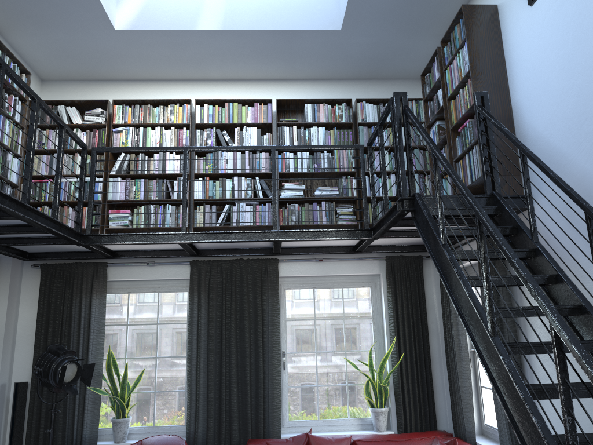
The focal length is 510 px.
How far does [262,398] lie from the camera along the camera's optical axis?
510cm

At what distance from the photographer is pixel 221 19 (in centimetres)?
510

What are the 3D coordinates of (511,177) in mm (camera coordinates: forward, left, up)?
(3809, -1593, 185)

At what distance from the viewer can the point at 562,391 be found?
1.81m

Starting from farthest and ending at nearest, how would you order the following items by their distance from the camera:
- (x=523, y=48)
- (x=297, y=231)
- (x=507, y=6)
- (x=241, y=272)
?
(x=241, y=272) → (x=297, y=231) → (x=507, y=6) → (x=523, y=48)

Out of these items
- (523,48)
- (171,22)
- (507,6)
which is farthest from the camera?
(171,22)

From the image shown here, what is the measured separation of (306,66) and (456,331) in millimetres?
3249

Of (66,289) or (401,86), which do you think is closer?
(66,289)

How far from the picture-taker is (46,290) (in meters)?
5.27

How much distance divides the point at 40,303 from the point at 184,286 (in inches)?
56.9

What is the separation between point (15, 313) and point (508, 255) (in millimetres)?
4940

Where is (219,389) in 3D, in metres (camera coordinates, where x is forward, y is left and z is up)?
(5.16, 0.78, -1.88)

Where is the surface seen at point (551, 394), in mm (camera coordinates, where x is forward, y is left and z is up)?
(2187, -1085, -822)

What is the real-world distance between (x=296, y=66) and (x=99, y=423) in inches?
171

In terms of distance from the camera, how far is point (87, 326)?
204 inches

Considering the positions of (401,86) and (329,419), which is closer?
(329,419)

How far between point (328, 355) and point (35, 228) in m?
3.15

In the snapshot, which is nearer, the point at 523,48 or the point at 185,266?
the point at 523,48

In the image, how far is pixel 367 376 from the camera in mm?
5277

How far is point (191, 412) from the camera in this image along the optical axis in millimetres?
5080

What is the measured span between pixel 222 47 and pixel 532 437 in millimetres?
4544

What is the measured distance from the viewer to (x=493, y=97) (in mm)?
3963

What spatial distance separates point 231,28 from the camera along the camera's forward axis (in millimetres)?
5081
